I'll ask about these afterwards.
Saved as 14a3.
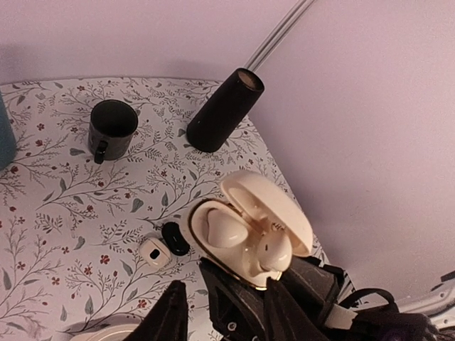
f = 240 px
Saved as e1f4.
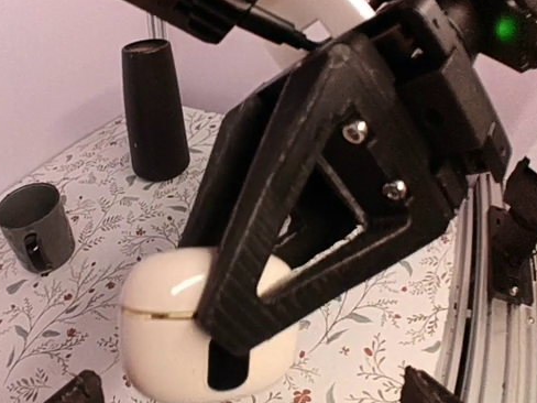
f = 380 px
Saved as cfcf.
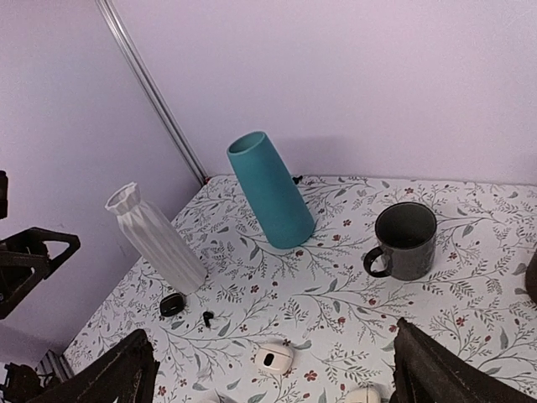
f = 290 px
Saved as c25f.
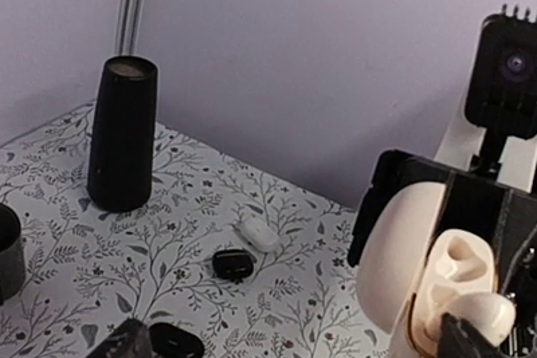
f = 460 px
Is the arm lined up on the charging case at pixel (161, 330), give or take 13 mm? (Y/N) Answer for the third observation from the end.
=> N
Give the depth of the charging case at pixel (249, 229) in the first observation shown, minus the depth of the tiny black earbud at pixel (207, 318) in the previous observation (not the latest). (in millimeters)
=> -373
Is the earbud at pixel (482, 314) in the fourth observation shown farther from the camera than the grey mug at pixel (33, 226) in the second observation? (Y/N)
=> N
